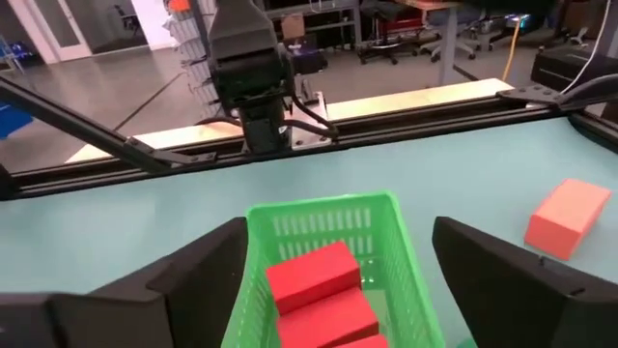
> Is the point at <24, 264> at less than 0.43 metres from the camera?
Yes
> From the camera's point of view, is the point at <451, 38> more than 5 metres away?
No
> I need to know which of the point at <565, 101> and the point at <483, 63> is farther from the camera.
The point at <483, 63>
> the point at <389, 251> or the point at <184, 40> nearer to camera
The point at <389, 251>
> From this vantage point, how far off is the point at <569, 41>?
Roughly 2.98 metres
> How much distance lies between the point at <451, 38> and the point at <389, 251>, point to point?
Roughly 2.38 metres
> For the log: distance between the point at <565, 101> and the point at <184, 40>?
Roughly 2.41 metres
